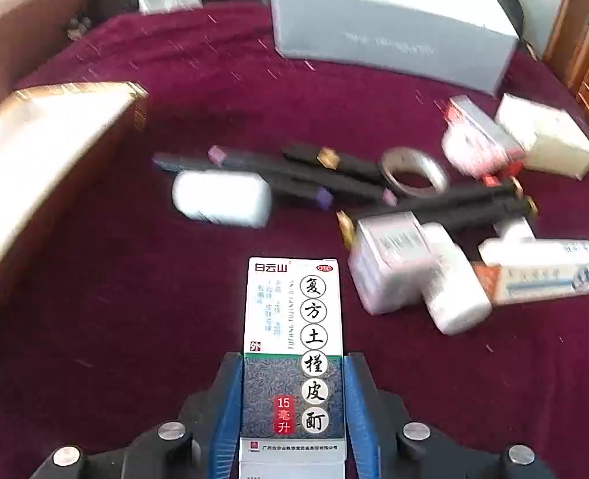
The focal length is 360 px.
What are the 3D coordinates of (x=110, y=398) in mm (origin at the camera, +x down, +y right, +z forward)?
(90, -108, 174)

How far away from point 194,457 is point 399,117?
347 mm

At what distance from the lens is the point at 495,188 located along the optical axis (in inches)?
9.11

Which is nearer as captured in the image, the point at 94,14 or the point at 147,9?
the point at 147,9

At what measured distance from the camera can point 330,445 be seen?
93 millimetres

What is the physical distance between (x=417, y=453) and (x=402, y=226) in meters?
0.142

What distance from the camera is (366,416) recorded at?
0.253 ft

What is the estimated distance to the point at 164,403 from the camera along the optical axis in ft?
0.572

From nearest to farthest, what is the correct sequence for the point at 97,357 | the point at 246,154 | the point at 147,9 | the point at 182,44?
1. the point at 97,357
2. the point at 246,154
3. the point at 182,44
4. the point at 147,9

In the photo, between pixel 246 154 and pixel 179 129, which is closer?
pixel 246 154

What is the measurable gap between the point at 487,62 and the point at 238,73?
0.297 metres

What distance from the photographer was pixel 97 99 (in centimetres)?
30.7

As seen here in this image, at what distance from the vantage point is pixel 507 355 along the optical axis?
19.0 cm

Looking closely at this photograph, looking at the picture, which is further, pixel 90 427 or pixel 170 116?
pixel 170 116

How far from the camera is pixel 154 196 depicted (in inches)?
10.58

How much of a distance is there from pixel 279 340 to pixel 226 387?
0.024 m

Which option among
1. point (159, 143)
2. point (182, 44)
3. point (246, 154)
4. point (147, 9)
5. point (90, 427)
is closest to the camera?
point (90, 427)

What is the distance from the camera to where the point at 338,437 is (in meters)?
0.094

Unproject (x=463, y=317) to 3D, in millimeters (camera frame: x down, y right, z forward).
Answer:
(42, 95, 182)

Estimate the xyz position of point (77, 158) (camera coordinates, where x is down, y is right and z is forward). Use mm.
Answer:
(-71, -178, 250)

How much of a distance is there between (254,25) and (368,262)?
0.467 meters

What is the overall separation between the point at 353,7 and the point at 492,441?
0.413 m

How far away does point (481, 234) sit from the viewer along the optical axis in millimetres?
246
